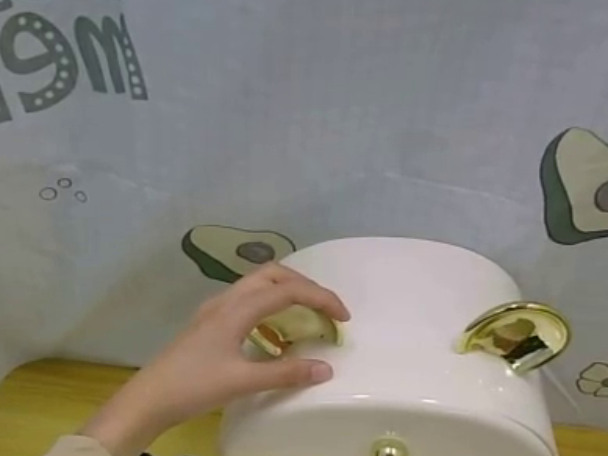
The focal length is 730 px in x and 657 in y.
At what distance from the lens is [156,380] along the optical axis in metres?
0.394

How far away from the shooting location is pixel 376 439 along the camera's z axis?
432mm

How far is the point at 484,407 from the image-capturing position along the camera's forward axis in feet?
1.430

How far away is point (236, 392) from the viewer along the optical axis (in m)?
0.401

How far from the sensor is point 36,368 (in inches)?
28.91

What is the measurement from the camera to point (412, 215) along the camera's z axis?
559mm

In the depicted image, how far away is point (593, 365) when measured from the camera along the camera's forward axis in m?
0.622

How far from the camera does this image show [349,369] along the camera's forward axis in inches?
19.75

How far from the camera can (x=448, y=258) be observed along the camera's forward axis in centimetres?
53.9
